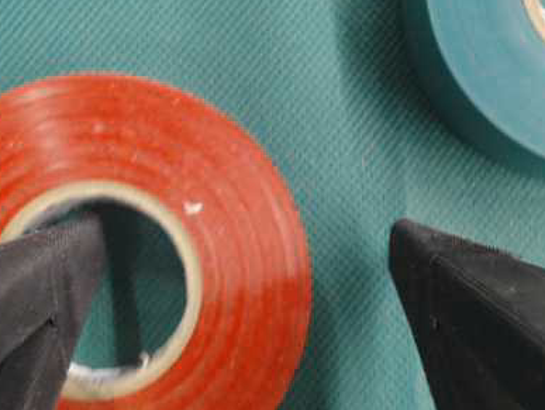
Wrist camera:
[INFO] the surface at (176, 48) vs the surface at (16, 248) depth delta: 3.3 centimetres
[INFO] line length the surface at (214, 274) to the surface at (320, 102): 4.4 centimetres
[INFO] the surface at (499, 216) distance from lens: 17.7 centimetres
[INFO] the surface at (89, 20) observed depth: 17.0 centimetres
